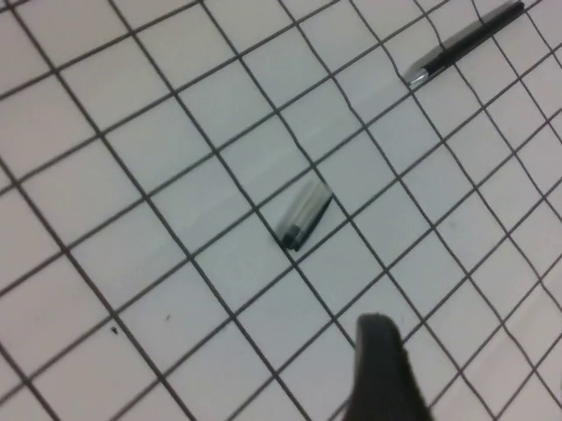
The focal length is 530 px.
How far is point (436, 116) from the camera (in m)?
0.429
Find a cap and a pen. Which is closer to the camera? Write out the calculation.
Cap: pixel (305, 219), depth ≈ 35.9 cm
Pen: pixel (465, 41), depth ≈ 44.3 cm
Comparison: 35.9 < 44.3
Closer to the camera: cap
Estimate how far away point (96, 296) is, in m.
0.306
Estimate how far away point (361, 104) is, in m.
0.406
